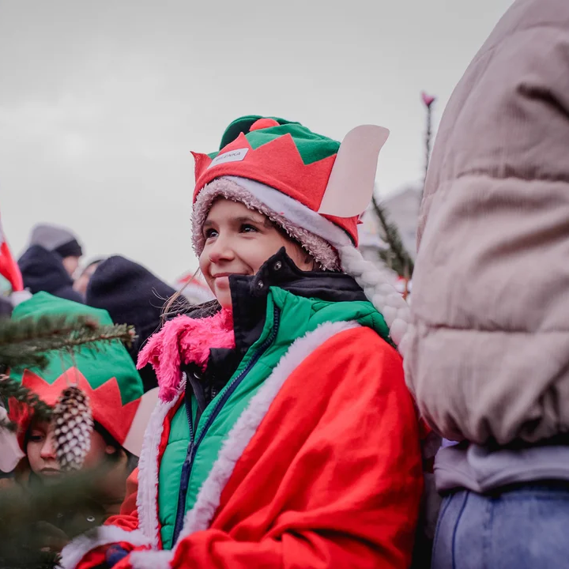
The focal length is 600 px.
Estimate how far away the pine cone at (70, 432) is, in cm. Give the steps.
Edges: (69, 385), (77, 470)
True span ~ 19.4 cm
Span in pixels = sqrt((77 - 69)**2 + (470 - 385)**2) = 85 px
Distance from the camera = focal length * true span / span in pixels = 600 * 19.4 / 85 = 136.9 cm
